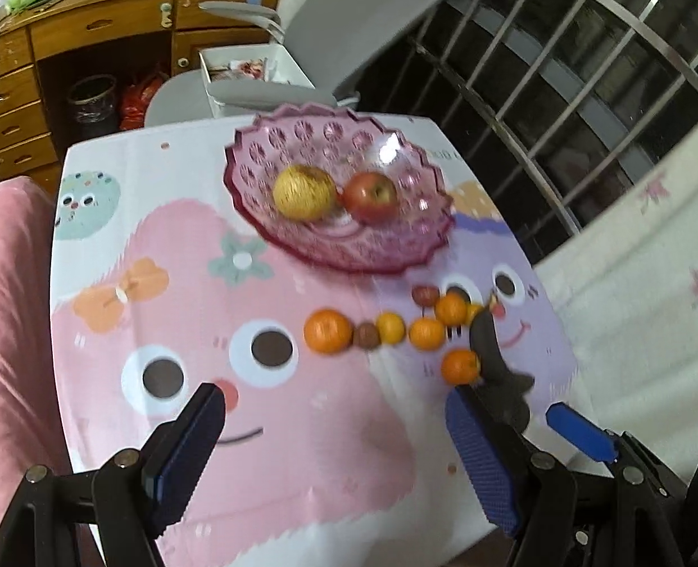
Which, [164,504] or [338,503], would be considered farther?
[338,503]

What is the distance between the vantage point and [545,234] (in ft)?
1.980

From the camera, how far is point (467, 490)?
31.9cm

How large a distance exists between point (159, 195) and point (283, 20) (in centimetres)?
80.8

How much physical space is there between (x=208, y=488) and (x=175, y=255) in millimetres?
241

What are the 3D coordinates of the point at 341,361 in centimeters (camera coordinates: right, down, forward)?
(-0.7, 7.9, 34.7)

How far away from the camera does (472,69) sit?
0.652 m

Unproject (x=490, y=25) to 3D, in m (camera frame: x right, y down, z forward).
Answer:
(0.320, -0.572, 0.559)

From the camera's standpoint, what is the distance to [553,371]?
43.5cm

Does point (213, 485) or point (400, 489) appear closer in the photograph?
point (213, 485)

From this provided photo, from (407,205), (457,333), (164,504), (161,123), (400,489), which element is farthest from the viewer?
(161,123)

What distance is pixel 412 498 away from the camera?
0.981ft

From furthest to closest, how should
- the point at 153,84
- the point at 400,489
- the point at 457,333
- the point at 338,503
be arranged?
the point at 153,84, the point at 457,333, the point at 400,489, the point at 338,503

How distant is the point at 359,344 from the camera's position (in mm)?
341

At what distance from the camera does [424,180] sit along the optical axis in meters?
0.443

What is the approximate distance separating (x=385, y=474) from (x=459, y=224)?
14.49 inches

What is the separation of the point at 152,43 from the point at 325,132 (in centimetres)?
110.2

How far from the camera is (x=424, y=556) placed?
0.270 metres

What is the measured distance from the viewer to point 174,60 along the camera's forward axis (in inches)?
34.42

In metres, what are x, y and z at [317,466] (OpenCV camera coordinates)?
(-0.028, 0.169, 0.290)

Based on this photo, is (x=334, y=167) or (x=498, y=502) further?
(x=334, y=167)

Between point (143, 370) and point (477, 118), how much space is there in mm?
774

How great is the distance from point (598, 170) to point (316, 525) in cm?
66.3
